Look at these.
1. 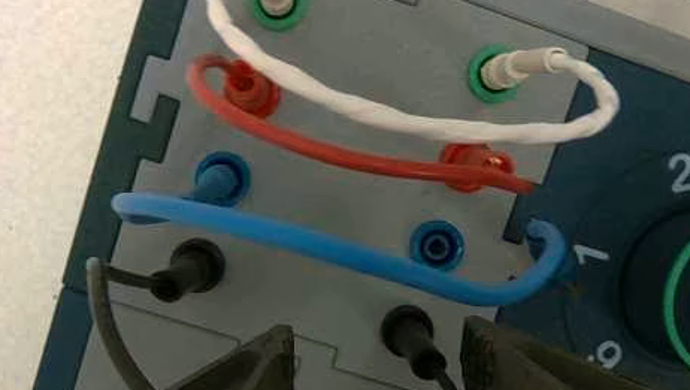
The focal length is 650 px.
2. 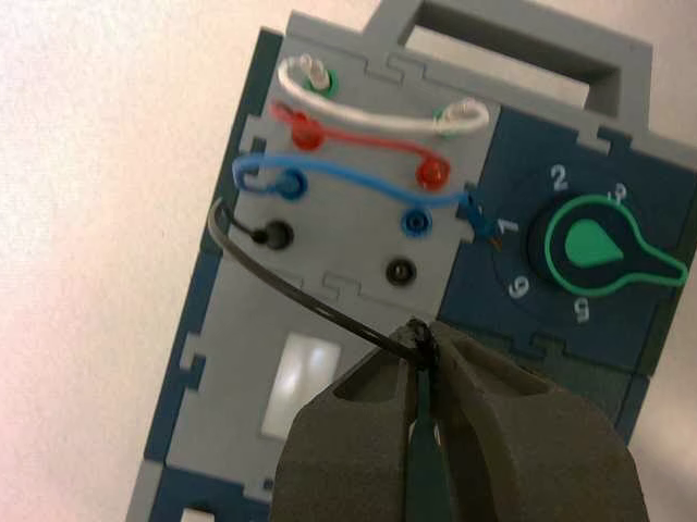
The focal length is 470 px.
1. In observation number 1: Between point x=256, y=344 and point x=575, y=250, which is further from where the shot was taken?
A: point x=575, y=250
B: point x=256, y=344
A: point x=575, y=250
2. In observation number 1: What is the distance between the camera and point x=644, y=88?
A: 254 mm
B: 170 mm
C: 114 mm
B: 170 mm
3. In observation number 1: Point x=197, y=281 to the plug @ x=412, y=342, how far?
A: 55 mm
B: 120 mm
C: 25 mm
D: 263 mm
A: 55 mm
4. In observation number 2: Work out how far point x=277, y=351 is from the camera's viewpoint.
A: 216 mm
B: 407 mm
A: 216 mm
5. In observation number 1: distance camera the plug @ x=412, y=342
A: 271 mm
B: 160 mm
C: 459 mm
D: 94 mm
B: 160 mm
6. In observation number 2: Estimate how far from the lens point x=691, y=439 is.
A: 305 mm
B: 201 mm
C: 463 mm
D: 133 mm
A: 305 mm
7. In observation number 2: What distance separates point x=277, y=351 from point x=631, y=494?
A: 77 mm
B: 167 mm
B: 167 mm
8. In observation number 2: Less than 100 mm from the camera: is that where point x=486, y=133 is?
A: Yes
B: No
B: No
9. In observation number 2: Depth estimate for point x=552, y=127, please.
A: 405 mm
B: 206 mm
B: 206 mm
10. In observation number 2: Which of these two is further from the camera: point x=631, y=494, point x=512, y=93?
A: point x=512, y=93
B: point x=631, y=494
A: point x=512, y=93
